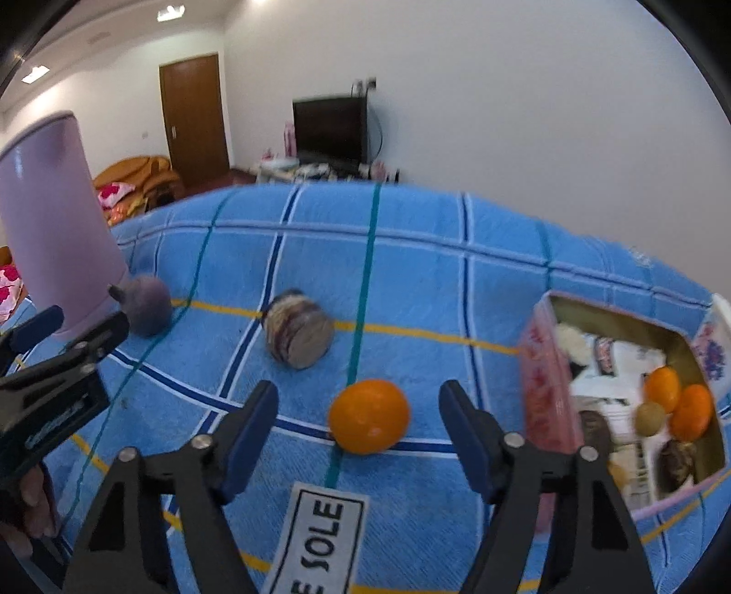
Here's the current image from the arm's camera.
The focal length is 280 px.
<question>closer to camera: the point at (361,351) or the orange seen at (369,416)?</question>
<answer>The orange seen at (369,416), I think.</answer>
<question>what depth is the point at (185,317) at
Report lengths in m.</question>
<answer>0.205 metres from the camera.</answer>
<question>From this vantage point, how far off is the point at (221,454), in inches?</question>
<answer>2.5 inches from the camera.</answer>
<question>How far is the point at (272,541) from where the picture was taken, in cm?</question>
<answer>I'd say 9.3 centimetres.</answer>
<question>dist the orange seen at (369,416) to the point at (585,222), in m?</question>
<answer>Roughly 1.214 metres.</answer>
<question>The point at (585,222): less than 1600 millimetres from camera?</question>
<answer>yep</answer>
